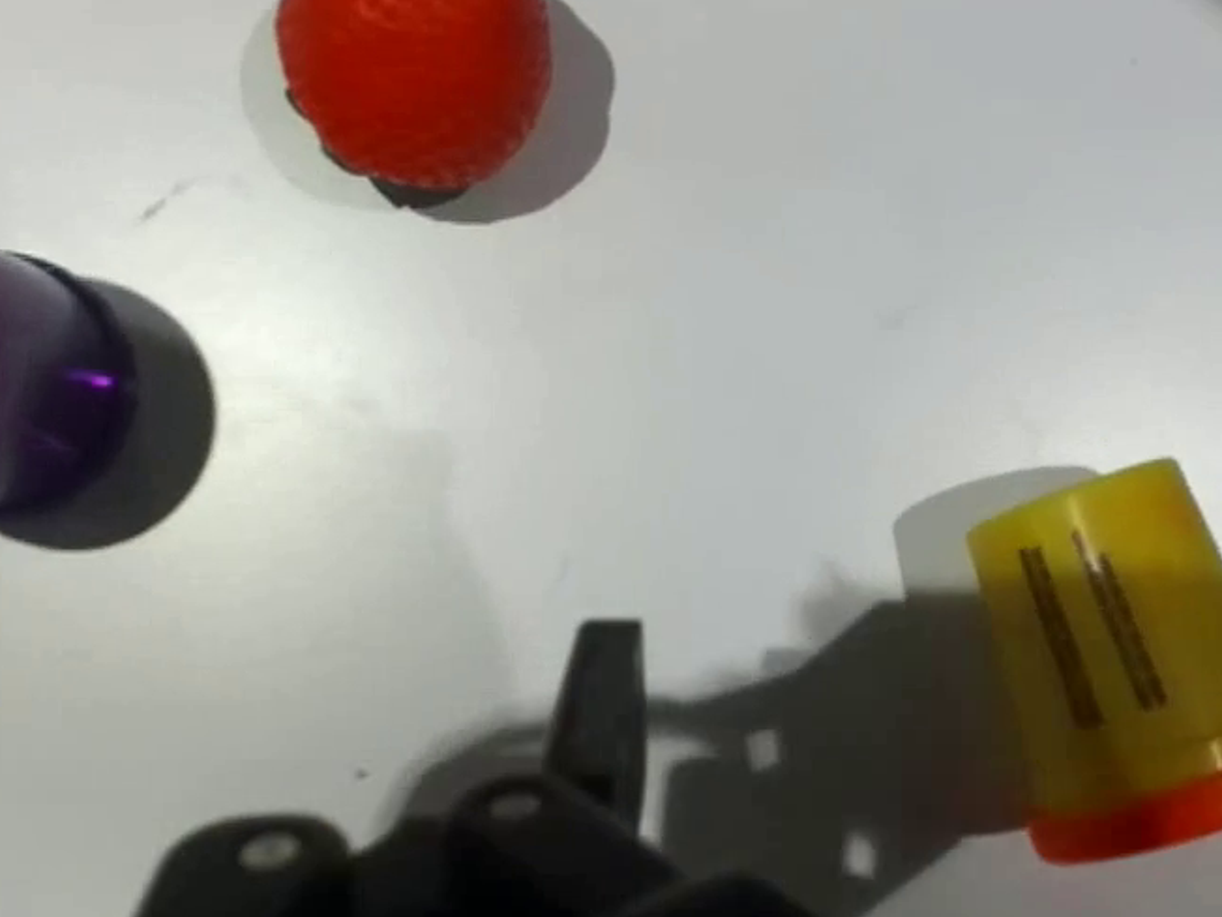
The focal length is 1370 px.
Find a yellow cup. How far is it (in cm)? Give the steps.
Pixel: (1172, 743)
Opposite edges: (1071, 487), (1197, 834)
Apparent size = sqrt((1197 - 1071)^2 + (834 - 487)^2) = 369 px
Physical size: about 5.6 cm
Depth = focal length * physical size / apparent size = 1370 * 5.6 / 369 = 20.8 cm
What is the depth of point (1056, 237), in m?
0.255
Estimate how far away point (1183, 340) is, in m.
0.257
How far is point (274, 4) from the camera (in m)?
0.245
